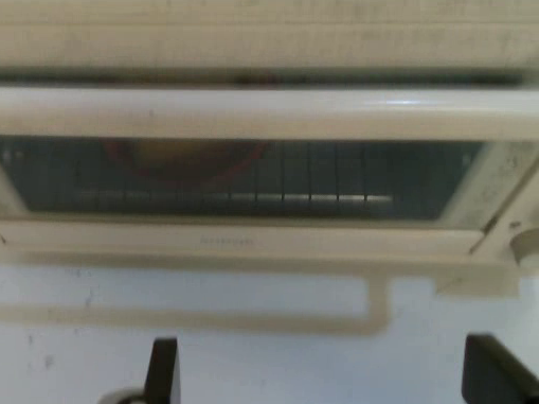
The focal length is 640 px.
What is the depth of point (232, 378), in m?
0.532
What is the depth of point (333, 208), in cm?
49.1
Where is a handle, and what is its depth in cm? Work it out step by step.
Position in the image: (227, 113)
Opposite edges: (199, 137), (200, 89)
Size in pixels = √((200 − 199)² + (137 − 89)²) = 48 px
Physical size ≈ 2.2 cm
Distance from the camera = focal length × physical size / size in pixels = 640 × 2.2 / 48 = 29.3 cm
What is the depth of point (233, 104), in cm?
29.7
